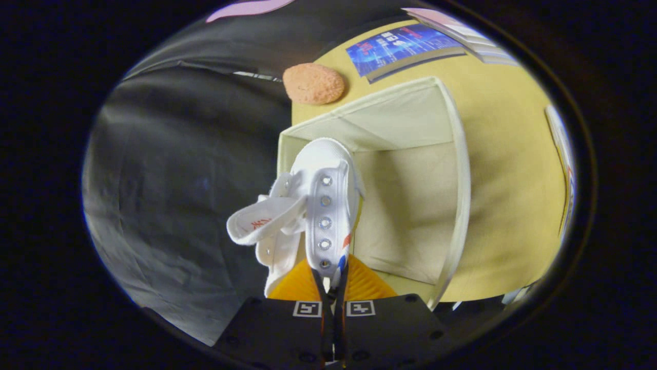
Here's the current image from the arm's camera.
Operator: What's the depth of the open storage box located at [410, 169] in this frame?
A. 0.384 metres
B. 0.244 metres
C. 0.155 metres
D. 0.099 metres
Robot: B
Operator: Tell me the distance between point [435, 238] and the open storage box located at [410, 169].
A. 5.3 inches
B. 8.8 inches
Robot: A
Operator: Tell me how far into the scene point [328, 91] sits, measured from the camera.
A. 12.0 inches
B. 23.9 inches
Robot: A
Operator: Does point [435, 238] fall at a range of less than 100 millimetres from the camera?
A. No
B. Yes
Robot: A
